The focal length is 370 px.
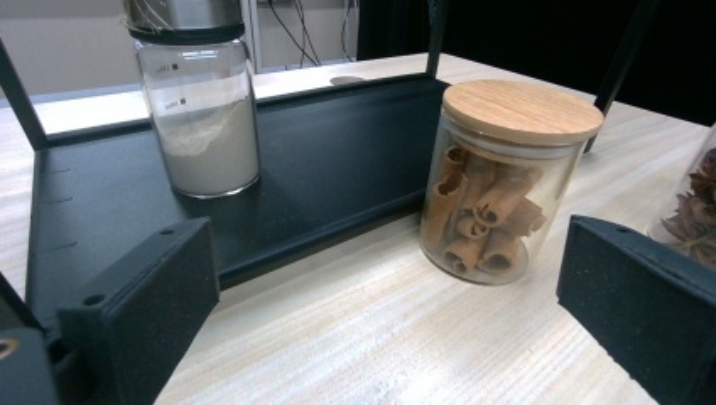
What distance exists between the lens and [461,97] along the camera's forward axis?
19.2 centimetres

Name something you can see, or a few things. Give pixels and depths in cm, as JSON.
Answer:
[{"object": "star anise jar", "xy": [696, 210], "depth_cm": 22.5}, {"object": "wooden-lidded cinnamon jar", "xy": [507, 184], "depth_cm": 18.2}]

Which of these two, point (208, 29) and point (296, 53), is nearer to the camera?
point (208, 29)

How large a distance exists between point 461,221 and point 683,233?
15.4cm

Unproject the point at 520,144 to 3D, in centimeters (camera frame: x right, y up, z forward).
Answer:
(7.5, 2.7, 16.8)

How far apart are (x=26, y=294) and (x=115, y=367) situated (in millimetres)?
176

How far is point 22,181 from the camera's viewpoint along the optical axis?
0.28 metres

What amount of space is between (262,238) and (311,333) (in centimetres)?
6.9

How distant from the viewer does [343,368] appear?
166 millimetres

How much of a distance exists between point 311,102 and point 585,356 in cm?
34.0

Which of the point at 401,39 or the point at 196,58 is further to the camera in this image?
the point at 401,39

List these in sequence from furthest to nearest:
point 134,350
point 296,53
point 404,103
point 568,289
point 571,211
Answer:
point 296,53
point 404,103
point 571,211
point 568,289
point 134,350

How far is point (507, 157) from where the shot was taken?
0.569 ft

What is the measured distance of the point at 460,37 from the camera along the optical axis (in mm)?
1039

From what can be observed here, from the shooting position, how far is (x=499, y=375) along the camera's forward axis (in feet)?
0.55

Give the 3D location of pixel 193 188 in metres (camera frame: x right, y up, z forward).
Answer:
(-0.113, 0.010, 0.252)

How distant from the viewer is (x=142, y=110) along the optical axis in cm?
40.5

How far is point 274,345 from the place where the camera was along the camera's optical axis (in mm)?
175
